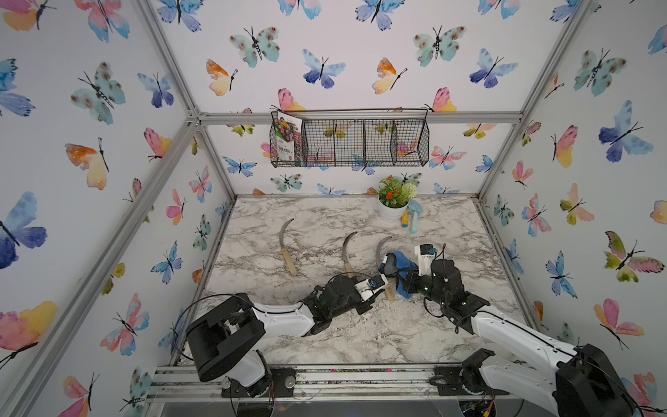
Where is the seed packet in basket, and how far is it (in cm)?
(286, 127), 89.4 cm
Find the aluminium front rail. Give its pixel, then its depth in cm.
(174, 382), 76.0 cm
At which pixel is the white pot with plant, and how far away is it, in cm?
(394, 197), 102.7 cm
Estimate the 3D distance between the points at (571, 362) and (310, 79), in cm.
97.0
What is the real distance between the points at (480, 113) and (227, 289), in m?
1.122
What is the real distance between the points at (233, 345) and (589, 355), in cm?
58.8
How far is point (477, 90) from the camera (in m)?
0.895
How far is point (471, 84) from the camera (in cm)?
88.8
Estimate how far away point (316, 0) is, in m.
0.718
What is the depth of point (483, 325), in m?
0.564
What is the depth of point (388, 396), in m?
0.737
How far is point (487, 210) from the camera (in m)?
1.235
